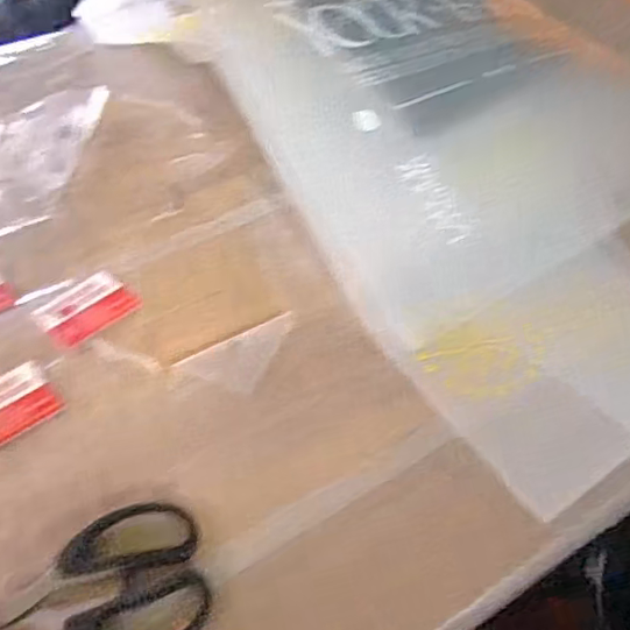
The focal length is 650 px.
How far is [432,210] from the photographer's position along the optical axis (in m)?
0.44

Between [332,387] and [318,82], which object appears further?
[318,82]

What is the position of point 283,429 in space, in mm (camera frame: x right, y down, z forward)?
(-17, 62, 348)

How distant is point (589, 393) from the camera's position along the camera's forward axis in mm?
365

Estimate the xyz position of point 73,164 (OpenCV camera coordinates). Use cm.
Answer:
(-16.9, -10.3, 47.4)

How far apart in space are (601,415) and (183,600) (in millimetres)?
242

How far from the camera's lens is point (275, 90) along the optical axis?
1.470ft

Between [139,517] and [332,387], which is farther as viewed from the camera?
[332,387]

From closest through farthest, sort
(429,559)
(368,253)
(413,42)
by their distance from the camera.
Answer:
(429,559) < (368,253) < (413,42)

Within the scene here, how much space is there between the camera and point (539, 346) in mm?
386

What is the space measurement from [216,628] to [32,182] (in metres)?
0.32

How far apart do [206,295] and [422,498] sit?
17.9 cm

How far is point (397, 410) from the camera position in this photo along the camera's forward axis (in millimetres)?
362

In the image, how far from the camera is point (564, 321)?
1.294 ft

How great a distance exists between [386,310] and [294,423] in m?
0.10

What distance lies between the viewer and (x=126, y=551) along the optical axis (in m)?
0.29

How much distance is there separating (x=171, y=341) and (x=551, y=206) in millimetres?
271

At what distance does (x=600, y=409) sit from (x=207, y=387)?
218 mm

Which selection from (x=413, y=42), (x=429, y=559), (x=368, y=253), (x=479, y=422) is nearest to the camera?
(x=429, y=559)

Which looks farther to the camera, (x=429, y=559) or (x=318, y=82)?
(x=318, y=82)

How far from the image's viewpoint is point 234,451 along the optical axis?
0.33 meters

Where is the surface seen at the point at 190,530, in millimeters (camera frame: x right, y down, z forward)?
(-60, 103, 303)

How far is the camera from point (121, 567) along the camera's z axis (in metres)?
0.29
